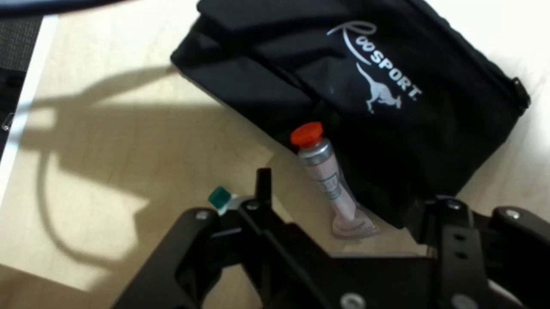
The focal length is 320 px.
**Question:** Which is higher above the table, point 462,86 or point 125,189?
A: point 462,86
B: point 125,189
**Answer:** A: point 462,86

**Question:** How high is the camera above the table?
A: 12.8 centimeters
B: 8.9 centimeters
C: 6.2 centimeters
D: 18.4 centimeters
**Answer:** D: 18.4 centimeters

